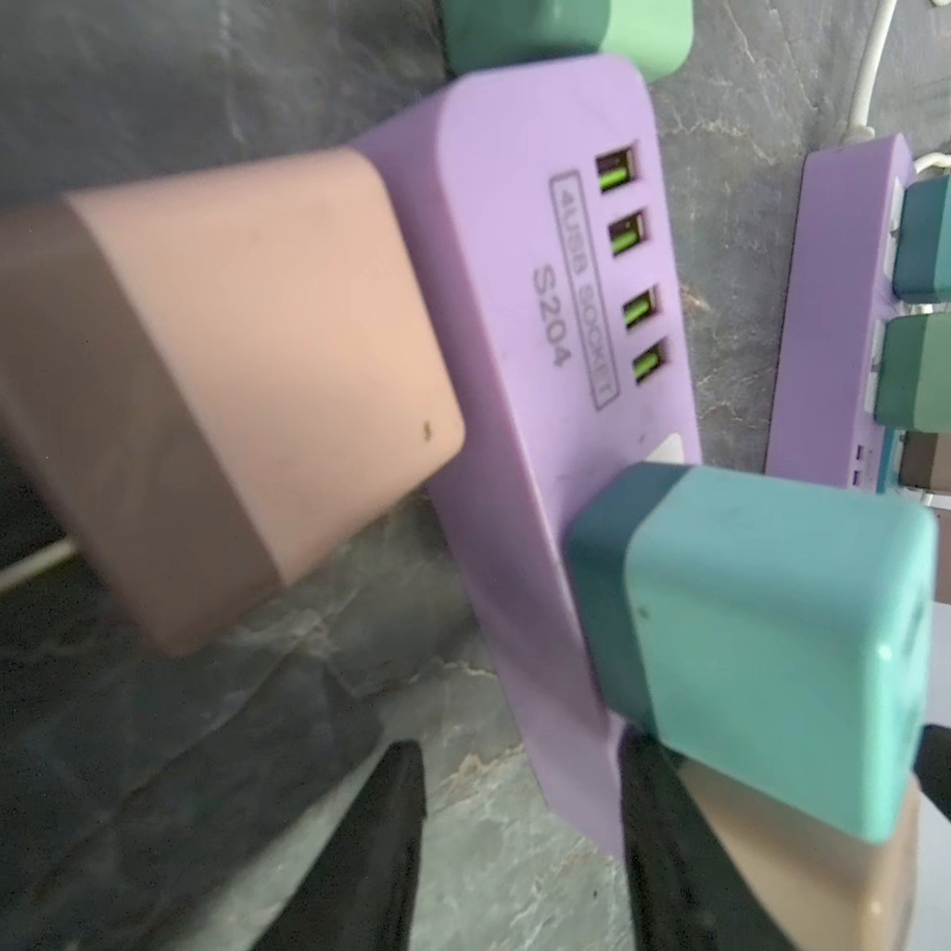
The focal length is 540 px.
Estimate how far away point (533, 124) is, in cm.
7.3
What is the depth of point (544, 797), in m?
0.14
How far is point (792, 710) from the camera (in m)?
0.07
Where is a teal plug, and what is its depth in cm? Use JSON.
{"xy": [753, 586], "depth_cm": 6.6}
